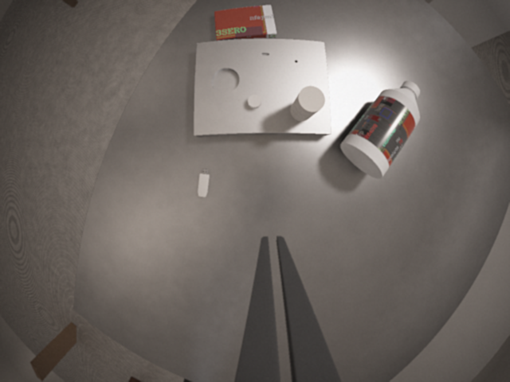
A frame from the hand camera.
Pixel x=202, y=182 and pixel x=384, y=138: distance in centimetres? 24
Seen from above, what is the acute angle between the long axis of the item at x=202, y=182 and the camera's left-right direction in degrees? 82
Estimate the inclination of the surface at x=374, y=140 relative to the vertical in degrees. 66
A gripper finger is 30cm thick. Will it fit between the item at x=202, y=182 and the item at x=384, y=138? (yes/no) no
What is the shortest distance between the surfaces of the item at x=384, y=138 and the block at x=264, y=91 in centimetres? 2
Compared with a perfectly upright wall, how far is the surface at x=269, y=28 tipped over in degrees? 90
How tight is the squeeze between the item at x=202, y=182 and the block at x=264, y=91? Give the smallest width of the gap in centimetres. 4
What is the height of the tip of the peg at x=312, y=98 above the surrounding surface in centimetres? 6
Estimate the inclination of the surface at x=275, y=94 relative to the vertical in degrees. 90
